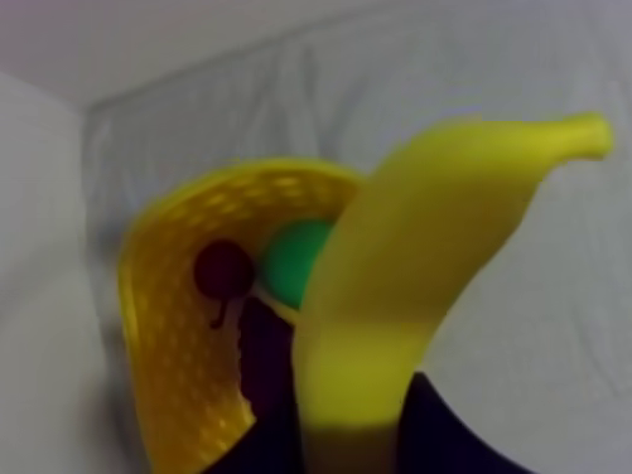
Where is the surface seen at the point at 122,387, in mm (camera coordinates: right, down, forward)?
(-189, 146, 433)

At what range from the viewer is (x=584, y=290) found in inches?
13.64

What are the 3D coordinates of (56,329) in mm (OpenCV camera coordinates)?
(-227, 79, 376)

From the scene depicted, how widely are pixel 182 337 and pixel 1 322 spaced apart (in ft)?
0.508

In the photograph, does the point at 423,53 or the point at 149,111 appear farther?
the point at 149,111

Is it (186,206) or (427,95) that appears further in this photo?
(427,95)

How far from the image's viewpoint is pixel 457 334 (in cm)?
37.0

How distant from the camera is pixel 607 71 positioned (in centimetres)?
35.2

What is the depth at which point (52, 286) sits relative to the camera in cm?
38.4

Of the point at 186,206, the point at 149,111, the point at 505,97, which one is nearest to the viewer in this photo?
the point at 186,206

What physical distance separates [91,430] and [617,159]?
510 millimetres

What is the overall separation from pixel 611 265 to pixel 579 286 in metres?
0.033

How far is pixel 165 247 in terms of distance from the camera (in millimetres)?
323

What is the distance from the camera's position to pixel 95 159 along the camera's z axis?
0.481 metres

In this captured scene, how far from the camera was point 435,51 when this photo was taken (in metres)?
0.396

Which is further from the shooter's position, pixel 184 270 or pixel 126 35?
pixel 126 35

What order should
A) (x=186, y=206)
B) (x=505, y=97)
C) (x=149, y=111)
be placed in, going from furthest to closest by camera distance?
1. (x=149, y=111)
2. (x=505, y=97)
3. (x=186, y=206)

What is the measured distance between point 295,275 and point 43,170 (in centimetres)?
26.7

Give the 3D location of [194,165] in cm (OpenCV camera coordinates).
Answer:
(-11.5, -6.7, 44.9)

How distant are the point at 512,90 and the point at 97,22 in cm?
37.5

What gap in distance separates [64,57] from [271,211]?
27.0 centimetres

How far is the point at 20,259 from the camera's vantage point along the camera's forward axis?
35.8 centimetres

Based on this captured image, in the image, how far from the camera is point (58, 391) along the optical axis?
357mm
